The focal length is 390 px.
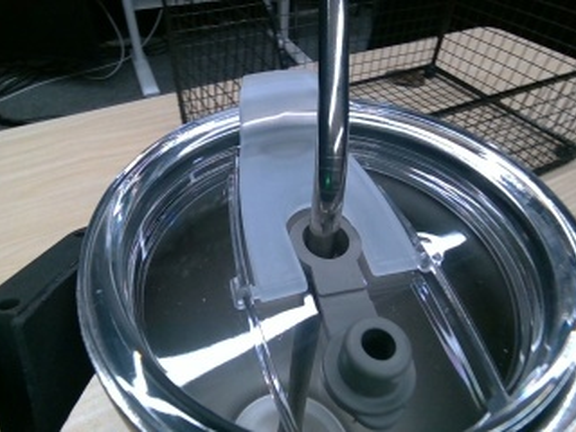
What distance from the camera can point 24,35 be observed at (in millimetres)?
1555

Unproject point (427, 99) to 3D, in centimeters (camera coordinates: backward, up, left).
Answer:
(-45.7, 13.5, -16.2)

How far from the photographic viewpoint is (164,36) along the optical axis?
204.9 centimetres

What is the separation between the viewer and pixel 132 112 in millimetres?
401

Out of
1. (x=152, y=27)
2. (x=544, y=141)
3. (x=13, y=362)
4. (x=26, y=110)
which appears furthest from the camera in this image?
(x=152, y=27)

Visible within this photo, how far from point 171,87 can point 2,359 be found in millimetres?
1797

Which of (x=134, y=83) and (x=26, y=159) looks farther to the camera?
(x=134, y=83)

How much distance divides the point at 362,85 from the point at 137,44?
5.326 feet

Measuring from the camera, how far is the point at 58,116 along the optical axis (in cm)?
151.6

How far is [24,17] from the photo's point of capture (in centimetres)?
149.4

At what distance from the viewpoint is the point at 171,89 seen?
1686 millimetres

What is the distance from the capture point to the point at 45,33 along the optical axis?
1.53 meters

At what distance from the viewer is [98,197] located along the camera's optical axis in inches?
12.18

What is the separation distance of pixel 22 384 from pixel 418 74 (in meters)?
0.53

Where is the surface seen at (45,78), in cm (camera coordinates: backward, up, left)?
(-172.0, 62.0, 109.0)

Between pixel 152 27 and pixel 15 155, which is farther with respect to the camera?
pixel 152 27

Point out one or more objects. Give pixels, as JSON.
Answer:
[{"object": "clear lid", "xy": [168, 270]}, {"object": "metal straw", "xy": [332, 116]}]

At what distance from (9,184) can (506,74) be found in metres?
0.57
